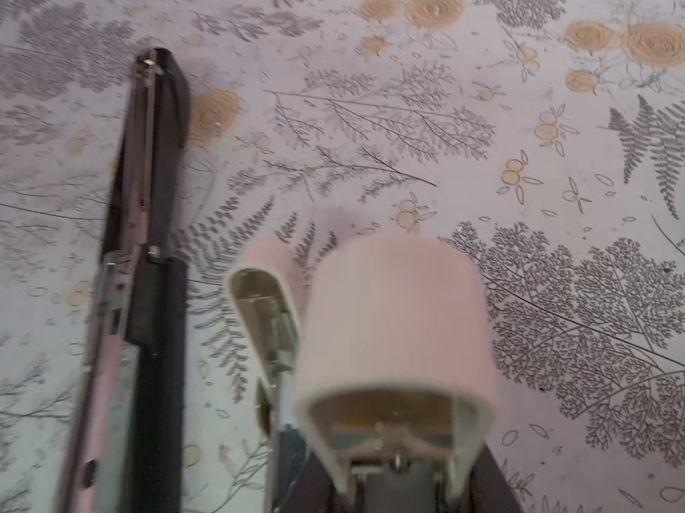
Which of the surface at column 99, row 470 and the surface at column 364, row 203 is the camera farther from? surface at column 364, row 203
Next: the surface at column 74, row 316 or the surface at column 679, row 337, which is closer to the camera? surface at column 679, row 337
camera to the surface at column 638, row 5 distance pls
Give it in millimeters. 242
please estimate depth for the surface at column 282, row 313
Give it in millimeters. 154
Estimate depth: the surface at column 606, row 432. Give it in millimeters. 158
